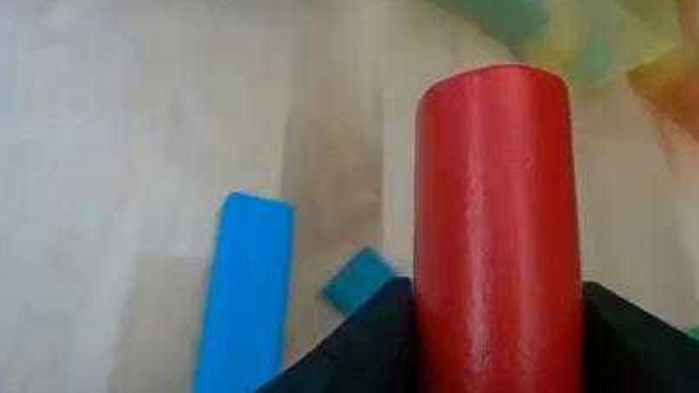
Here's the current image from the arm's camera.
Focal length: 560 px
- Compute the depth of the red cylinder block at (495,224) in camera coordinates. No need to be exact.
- I'd say 9 cm.
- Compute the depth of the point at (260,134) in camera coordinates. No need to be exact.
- I'd say 24 cm.
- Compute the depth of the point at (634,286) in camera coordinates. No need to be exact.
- I'd say 30 cm.
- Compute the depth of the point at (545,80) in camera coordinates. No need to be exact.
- I'd say 9 cm.
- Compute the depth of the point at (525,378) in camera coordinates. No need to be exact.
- I'd say 8 cm.
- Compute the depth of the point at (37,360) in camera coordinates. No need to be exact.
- I'd say 17 cm.
